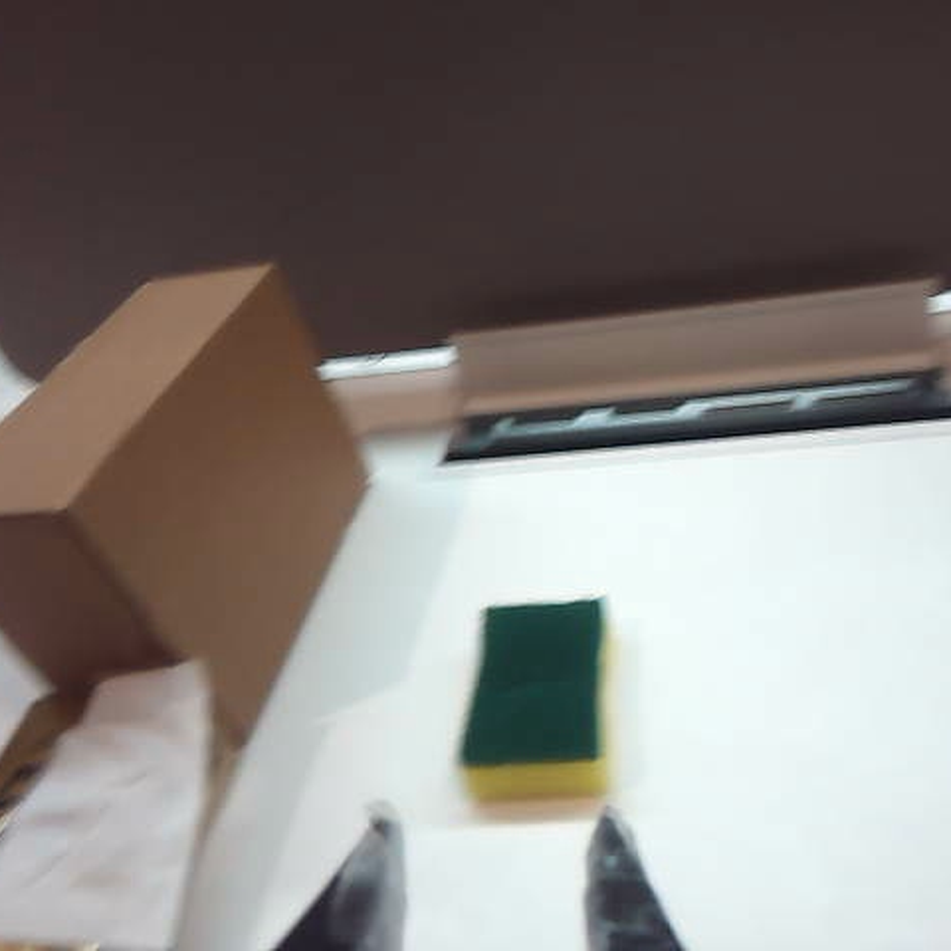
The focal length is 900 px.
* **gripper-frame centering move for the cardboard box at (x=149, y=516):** Left: 204 mm / down: 160 mm.
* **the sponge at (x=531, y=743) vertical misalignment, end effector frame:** Down: 249 mm.
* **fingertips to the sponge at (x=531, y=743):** 342 mm.
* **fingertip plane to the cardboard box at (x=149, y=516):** 288 mm.
